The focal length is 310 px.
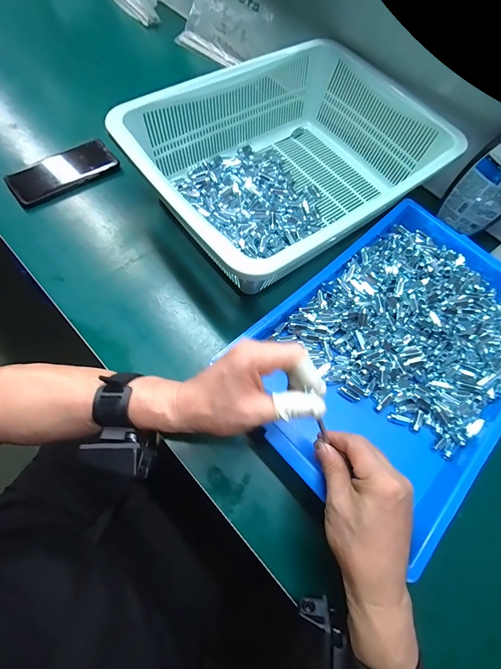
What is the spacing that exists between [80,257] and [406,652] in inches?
21.35

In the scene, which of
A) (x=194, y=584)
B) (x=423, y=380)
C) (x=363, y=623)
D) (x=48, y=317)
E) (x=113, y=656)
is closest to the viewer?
(x=363, y=623)

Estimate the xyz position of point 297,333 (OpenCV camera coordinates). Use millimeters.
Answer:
(63, -2, 412)

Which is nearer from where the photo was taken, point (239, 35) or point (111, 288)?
point (111, 288)

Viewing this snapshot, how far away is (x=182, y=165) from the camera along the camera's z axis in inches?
19.85

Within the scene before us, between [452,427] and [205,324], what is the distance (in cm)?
33.8

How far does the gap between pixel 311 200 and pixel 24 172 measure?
1.525 feet

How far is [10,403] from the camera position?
278mm

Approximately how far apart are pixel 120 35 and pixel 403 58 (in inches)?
30.41

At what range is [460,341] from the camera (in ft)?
1.291

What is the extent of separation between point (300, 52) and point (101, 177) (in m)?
0.387

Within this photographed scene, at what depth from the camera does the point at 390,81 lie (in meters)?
0.494

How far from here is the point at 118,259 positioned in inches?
17.63

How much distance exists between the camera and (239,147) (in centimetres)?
54.2

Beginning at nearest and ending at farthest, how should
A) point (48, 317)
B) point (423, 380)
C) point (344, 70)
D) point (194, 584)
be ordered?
1. point (423, 380)
2. point (194, 584)
3. point (344, 70)
4. point (48, 317)

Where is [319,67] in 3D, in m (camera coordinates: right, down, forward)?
(0.120, -0.467, 0.535)

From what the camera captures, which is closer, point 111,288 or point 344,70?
point 111,288

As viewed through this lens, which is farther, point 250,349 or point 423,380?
point 423,380

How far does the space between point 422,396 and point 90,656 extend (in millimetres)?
427

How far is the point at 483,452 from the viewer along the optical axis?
336 mm

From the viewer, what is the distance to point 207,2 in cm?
61.1

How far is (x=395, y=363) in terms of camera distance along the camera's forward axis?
39.7 centimetres

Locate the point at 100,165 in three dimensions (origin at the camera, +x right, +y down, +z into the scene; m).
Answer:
(-0.244, -0.273, 0.495)
